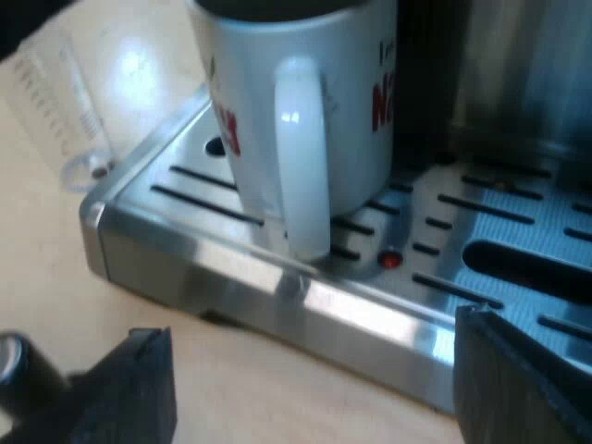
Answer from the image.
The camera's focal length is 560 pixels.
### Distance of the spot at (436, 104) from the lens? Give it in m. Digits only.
0.281

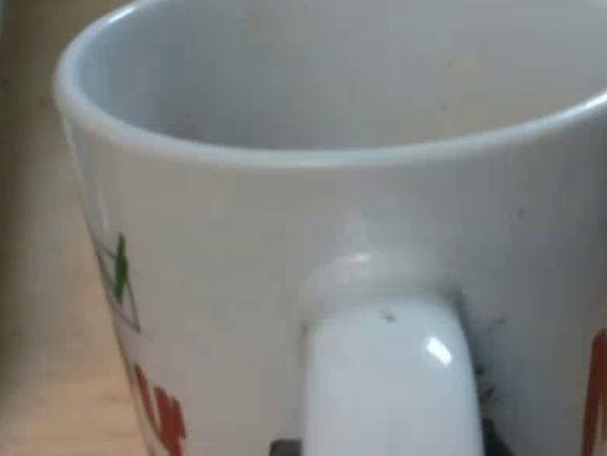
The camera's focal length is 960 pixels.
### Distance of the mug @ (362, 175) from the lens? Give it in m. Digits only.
0.112

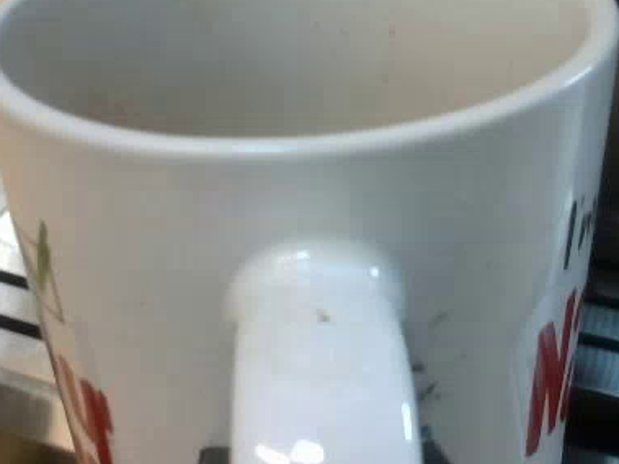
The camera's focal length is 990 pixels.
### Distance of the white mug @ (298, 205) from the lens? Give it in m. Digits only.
0.110

